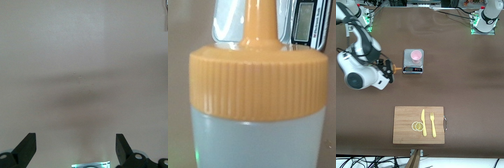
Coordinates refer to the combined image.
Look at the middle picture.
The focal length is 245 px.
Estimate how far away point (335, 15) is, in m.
0.344
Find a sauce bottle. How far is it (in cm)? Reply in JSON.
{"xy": [257, 131], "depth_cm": 7.5}
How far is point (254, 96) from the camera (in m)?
0.072
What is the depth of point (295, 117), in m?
0.078
